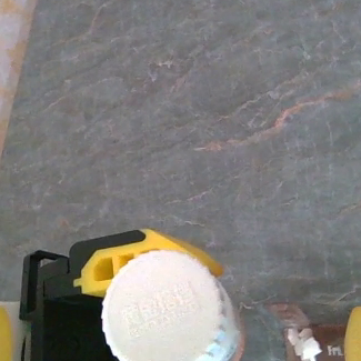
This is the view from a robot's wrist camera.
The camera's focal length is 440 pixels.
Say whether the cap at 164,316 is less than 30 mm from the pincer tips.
No.
